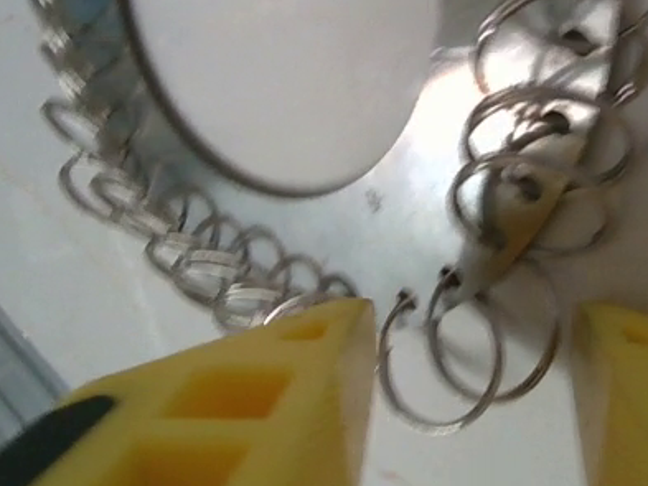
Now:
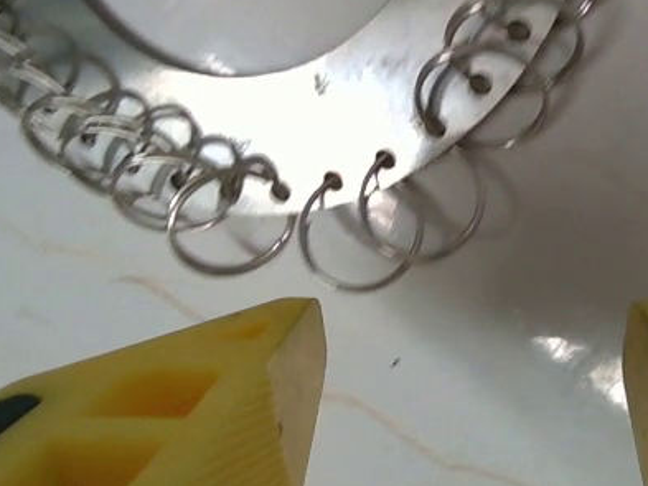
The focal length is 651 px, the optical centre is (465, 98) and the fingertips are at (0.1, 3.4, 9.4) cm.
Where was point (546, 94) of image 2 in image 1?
[604, 197]
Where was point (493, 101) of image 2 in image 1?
[547, 209]
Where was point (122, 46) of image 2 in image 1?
[214, 174]
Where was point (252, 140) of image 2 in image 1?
[329, 257]
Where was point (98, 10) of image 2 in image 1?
[191, 143]
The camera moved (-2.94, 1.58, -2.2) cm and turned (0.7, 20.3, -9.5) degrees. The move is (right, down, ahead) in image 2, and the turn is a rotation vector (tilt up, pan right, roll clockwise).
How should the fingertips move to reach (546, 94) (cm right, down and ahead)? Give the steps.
Same point in image 1: (604, 197)
Lens distortion: small
Corrected for the turn = (604, 197) rotated by (-0.7, -20.3, 9.5) degrees = (353, 207)
Parallax in x = 353 - 546 = -193 px
Pixels from centre = 353 - 465 = -112 px
Depth = (focal length × move right - pixels from centre × move ahead) / parallax = (651 × (-2.94) - (-112) × (-2.2)) / (-193) = (-1913.94 - 246.4) / (-193) = -2160.34 / (-193) = 11.2 cm
Right of the camera = (x - centre x) × depth / focal length = (546 - 465) × 11.2 / 651 = 1.4 cm
Down from the camera = (y - centre y) × depth / focal length = (94 - 98) × 11.2 / 651 = -0.1 cm
From the fingertips = (right, down, depth) - fingertips = (1.4, -0.1, 11.2) - (0.1, 3.4, 9.4) = (1.3, -3.5, 1.8) cm
Between the fingers? no
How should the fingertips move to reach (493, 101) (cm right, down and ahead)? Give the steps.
Same point in image 1: (547, 209)
Lens distortion: small
Corrected for the turn = (547, 209) rotated by (-0.7, -20.3, 9.5) degrees = (293, 213)
Parallax in x = 293 - 493 = -200 px
Pixels from centre = 293 - 465 = -172 px
Depth = (focal length × move right - pixels from centre × move ahead) / parallax = (651 × (-2.94) - (-172) × (-2.2)) / (-200) = (-1913.94 - 378.4) / (-200) = -2292.34 / (-200) = 11.5 cm
Right of the camera = (x - centre x) × depth / focal length = (493 - 465) × 11.5 / 651 = 0.5 cm
Down from the camera = (y - centre y) × depth / focal length = (101 - 98) × 11.5 / 651 = 0.1 cm
From the fingertips = (right, down, depth) - fingertips = (0.5, 0.1, 11.5) - (0.1, 3.4, 9.4) = (0.4, -3.3, 2.1) cm
Between the fingers? no
